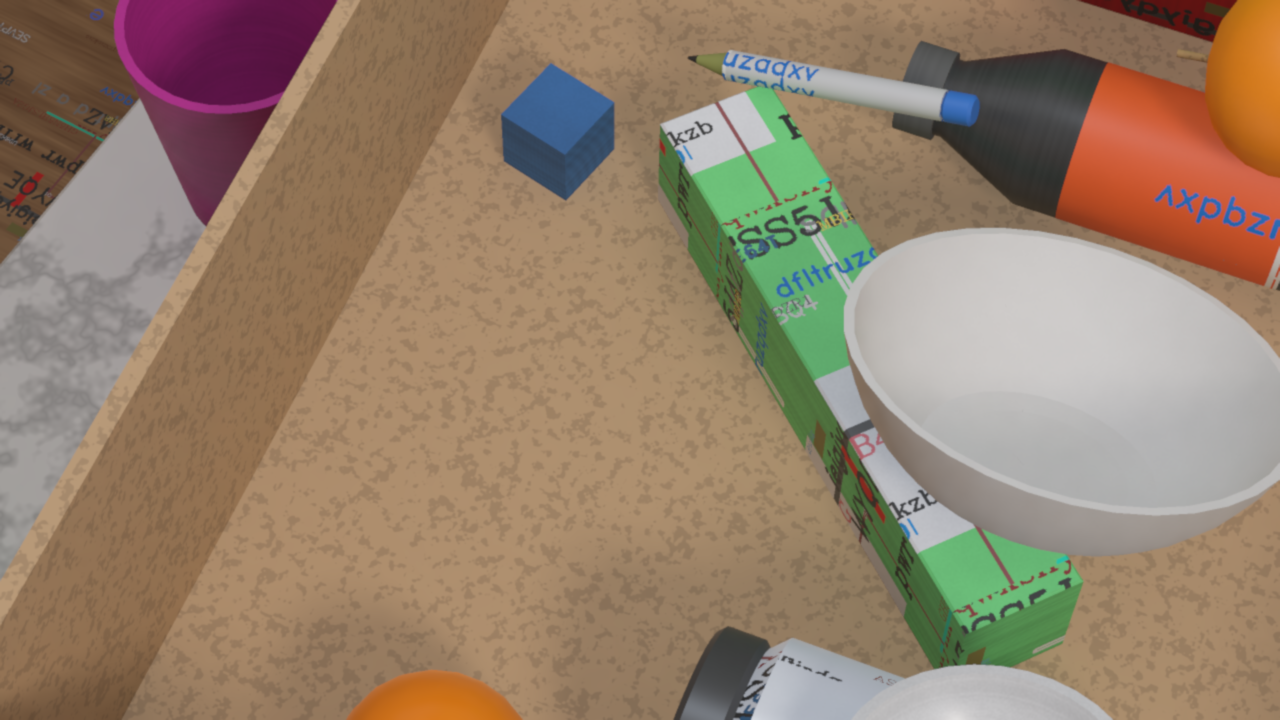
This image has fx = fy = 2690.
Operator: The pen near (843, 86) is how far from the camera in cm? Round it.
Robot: 84
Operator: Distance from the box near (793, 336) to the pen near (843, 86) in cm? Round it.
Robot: 9
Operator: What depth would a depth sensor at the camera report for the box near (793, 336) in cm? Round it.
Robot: 81
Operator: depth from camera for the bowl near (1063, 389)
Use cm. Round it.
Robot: 80
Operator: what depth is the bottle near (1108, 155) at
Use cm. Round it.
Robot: 84
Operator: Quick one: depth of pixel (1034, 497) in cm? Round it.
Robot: 70
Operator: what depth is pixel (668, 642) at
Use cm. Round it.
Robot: 81
